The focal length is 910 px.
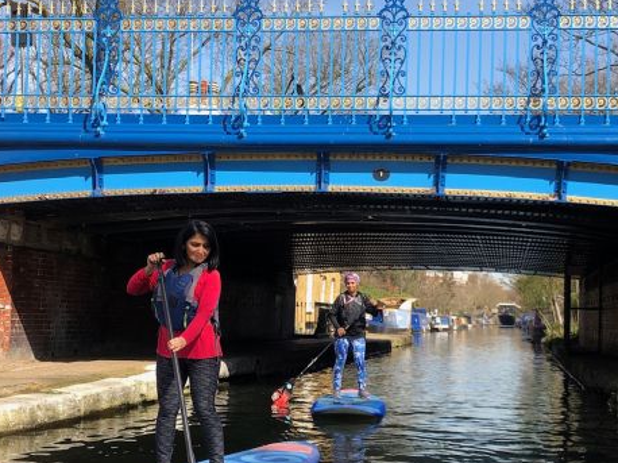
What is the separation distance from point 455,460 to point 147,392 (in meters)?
6.50

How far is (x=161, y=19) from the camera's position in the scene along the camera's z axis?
15.1 metres

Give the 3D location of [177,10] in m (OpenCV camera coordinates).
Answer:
(-2.15, -3.60, 15.04)

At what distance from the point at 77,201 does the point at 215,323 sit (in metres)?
10.1

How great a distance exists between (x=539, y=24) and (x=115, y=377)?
8.54 metres

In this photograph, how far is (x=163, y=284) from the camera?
21.6ft

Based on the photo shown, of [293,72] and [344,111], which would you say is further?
[293,72]

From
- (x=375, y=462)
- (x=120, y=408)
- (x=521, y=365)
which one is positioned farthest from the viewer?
(x=521, y=365)

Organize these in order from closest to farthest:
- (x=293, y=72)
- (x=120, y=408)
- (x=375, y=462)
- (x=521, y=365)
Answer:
1. (x=375, y=462)
2. (x=120, y=408)
3. (x=293, y=72)
4. (x=521, y=365)

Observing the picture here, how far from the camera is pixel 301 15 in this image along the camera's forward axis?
14973mm

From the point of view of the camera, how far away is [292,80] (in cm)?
1599

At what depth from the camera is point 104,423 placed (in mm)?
11243

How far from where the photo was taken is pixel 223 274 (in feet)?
93.9

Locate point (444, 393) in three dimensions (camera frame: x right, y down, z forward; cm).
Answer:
(253, 302, 1686)

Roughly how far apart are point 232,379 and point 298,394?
3123 mm

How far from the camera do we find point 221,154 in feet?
49.3

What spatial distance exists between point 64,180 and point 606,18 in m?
9.11

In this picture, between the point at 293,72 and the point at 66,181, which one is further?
the point at 293,72

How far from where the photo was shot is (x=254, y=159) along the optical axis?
49.5 feet

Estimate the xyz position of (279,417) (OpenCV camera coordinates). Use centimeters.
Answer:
(-40, 257, 1242)

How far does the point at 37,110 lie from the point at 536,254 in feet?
63.6

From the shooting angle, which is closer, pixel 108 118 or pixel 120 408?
pixel 120 408

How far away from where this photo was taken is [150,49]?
16.4m
